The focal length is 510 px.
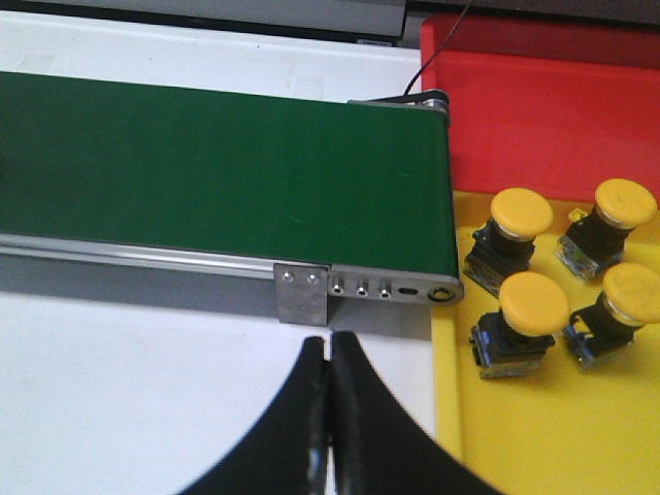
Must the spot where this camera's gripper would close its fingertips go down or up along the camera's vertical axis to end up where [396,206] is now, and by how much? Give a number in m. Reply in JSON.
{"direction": "up", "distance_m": 0.051}

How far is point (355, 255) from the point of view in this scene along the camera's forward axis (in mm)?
305

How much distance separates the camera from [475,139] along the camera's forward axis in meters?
0.48

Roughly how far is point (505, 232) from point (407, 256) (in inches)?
2.63

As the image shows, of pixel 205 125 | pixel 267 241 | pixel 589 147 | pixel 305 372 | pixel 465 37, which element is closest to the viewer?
pixel 305 372

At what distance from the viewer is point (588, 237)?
36.0cm

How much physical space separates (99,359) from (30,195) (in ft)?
0.38

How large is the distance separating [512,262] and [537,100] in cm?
24.7

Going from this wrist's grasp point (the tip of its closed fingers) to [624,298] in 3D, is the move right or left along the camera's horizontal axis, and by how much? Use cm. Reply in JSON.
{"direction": "right", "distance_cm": 16.2}

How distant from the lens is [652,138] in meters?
0.48

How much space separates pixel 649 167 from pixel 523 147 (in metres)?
0.11

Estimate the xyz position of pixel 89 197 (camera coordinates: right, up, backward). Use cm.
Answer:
(-15.1, 2.4, -32.6)

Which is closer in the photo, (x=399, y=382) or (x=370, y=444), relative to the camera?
(x=370, y=444)

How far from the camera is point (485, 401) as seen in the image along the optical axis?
324 millimetres

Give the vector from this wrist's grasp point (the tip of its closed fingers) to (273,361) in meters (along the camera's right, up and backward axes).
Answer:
(-0.038, -0.052, -0.222)

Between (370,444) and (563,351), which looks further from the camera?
(563,351)

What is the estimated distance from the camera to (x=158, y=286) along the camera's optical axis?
1.221 feet

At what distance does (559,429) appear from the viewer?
315 millimetres

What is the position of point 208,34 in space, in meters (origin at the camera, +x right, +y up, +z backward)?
(-0.132, 0.225, -0.572)

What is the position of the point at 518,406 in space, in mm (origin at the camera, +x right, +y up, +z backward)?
(121, -108, -322)

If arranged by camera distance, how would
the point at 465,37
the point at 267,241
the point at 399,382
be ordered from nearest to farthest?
1. the point at 267,241
2. the point at 399,382
3. the point at 465,37

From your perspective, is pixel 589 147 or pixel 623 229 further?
pixel 589 147

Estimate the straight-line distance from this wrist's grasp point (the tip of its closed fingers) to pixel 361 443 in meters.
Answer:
0.04

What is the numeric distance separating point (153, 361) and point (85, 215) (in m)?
0.10

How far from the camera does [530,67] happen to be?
1.793 ft

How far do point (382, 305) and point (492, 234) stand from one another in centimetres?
9.2

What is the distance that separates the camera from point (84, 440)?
0.31 meters
